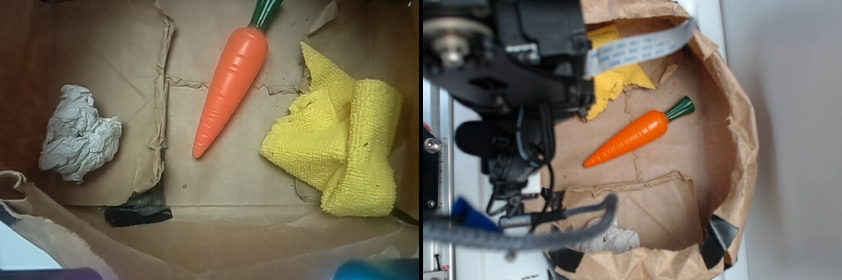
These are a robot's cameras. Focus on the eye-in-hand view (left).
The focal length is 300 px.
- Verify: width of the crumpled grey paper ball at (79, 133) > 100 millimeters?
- No.
